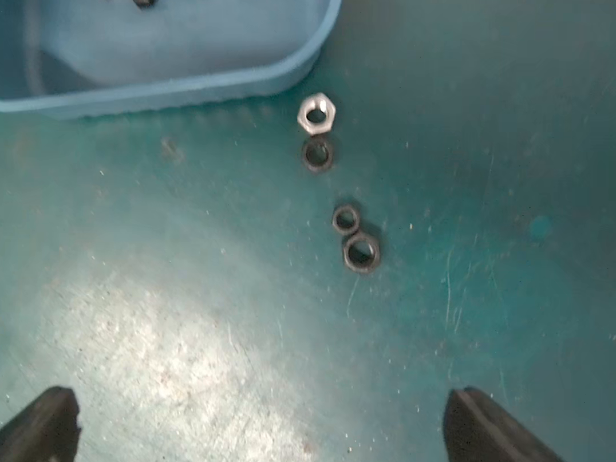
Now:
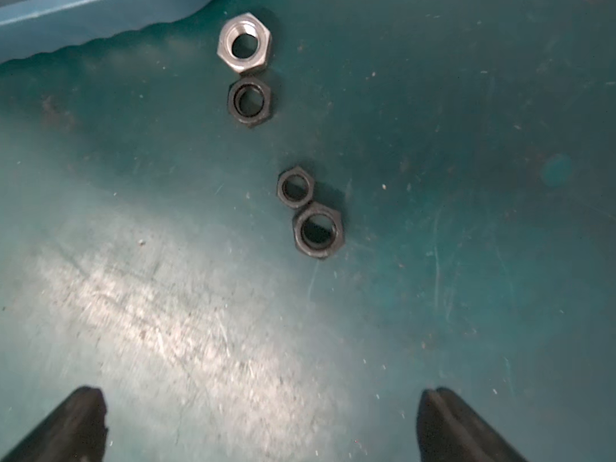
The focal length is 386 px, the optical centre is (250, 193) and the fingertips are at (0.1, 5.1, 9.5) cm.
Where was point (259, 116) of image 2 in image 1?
[323, 166]
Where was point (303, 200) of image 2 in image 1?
[350, 229]
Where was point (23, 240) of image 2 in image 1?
[131, 241]
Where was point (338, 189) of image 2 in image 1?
[376, 224]
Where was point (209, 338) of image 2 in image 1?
[268, 331]
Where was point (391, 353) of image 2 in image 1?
[410, 356]
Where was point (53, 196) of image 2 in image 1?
[159, 210]
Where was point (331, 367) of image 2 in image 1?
[362, 363]
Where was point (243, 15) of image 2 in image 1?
[317, 95]
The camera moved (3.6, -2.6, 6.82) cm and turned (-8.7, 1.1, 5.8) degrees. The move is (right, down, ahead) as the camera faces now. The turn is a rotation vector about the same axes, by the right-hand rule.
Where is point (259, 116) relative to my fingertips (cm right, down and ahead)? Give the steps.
In image 1: (323, 166)
Lens distortion: small
With the camera's turn undone = (323, 166) rotated by (8.7, -1.1, -5.8) degrees = (311, 99)
Disparity in x = 311 - 259 = 52 px
Pixels from centre = 311 - 250 = 61 px
Depth = (focal length * move right - pixels from centre * move ahead) / disparity = (386 * 3.6 - 61 * 6.82) / 52 = (1389.6 - 416.02) / 52 = 973.58 / 52 = 18.7 cm
Right of the camera ~ 0.5 cm
Down from the camera ~ -3.5 cm
From the fingertips = (right, down, depth) - fingertips = (0.5, -3.5, 18.7) - (0.1, 5.1, 9.5) = (0.4, -8.6, 9.2) cm
Would closing now pinch that exact spot? no
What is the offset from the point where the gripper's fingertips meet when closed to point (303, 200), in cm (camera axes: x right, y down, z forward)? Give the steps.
In image 1: (350, 229)
Lens distortion: small
With the camera's turn undone = (350, 229) rotated by (8.7, -1.1, -5.8) degrees = (342, 160)
Disparity in y = 160 - 200 = -40 px
Pixels from centre = 160 - 193 = -33 px
Depth = (focal length * move down - pixels from centre * move ahead) / disparity = (386 * (-2.6) - (-33) * 6.82) / (-40) = (-1003.6 - (-225.06)) / (-40) = -778.54 / (-40) = 19.5 cm
Right of the camera = (x - centre x) * depth / focal length = (303 - 250) * 19.5 / 386 = 2.7 cm
Down from the camera = (y - centre y) * depth / focal length = (200 - 193) * 19.5 / 386 = 0.4 cm
From the fingertips = (right, down, depth) - fingertips = (2.7, 0.4, 19.5) - (0.1, 5.1, 9.5) = (2.6, -4.7, 10.0) cm
Would closing now pinch that exact spot? no
